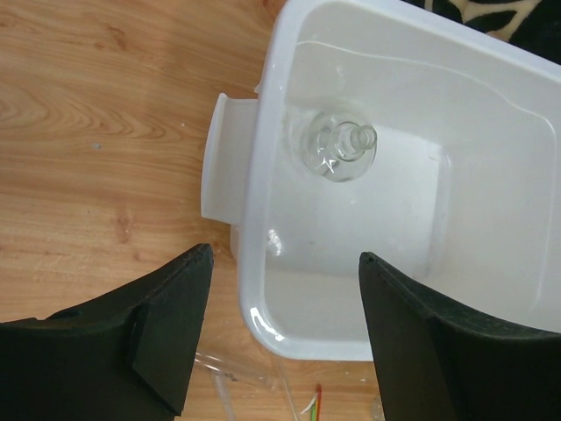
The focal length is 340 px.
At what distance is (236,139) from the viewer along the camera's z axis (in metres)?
0.224

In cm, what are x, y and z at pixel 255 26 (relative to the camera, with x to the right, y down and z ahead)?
(-3.3, -20.3, 36.9)

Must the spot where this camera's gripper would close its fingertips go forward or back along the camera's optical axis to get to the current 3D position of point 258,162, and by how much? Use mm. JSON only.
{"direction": "forward", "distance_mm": 42}

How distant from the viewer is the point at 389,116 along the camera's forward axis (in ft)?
1.264

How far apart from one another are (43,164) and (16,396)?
1.072 ft

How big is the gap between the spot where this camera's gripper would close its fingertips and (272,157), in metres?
0.068

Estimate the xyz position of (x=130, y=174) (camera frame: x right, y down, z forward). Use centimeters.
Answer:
(-15.2, -3.8, 33.3)

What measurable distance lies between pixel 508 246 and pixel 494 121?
137 mm

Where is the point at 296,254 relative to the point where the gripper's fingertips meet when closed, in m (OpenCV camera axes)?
(0.013, 0.028, 0.242)

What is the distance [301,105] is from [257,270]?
24.7 centimetres

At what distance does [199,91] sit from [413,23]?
0.215m

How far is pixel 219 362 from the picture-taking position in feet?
1.198

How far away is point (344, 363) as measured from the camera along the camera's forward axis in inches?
16.34

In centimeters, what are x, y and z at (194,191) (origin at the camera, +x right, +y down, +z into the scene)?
(-9.5, -2.3, 35.3)

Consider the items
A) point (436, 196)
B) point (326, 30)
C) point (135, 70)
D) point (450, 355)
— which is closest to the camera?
point (450, 355)

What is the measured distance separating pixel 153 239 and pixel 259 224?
0.190 metres

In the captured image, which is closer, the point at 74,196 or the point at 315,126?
the point at 74,196

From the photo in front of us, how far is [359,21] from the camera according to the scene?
22.5 cm

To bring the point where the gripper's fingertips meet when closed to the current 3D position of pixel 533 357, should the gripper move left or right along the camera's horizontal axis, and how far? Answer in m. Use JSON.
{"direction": "right", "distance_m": 0.034}

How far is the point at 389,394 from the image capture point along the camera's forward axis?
102 millimetres

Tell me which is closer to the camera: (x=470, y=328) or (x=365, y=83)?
(x=470, y=328)

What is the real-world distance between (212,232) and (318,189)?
0.130m

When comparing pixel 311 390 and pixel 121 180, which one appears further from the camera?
pixel 311 390

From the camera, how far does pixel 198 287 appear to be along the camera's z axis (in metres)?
0.128

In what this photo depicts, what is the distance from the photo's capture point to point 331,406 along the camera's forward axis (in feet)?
1.346

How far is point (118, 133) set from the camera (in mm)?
328

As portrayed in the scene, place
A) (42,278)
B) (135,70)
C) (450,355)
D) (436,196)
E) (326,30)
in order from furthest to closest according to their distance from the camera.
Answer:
(436,196) → (135,70) → (42,278) → (326,30) → (450,355)
